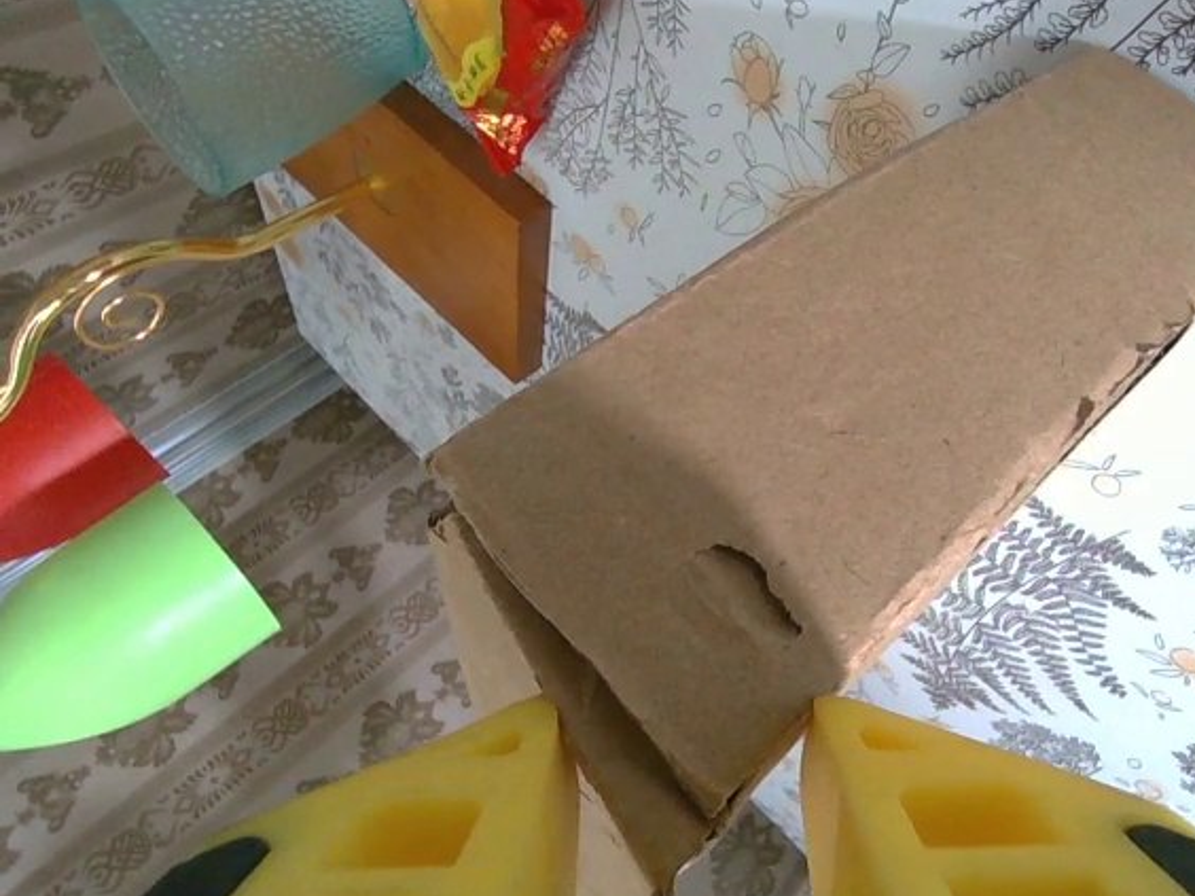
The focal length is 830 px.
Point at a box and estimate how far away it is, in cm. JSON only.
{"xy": [704, 522], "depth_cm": 9.5}
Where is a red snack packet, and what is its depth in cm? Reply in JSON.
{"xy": [496, 3], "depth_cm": 24.6}
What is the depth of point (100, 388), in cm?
64.3
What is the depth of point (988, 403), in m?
0.111
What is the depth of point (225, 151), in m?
0.278
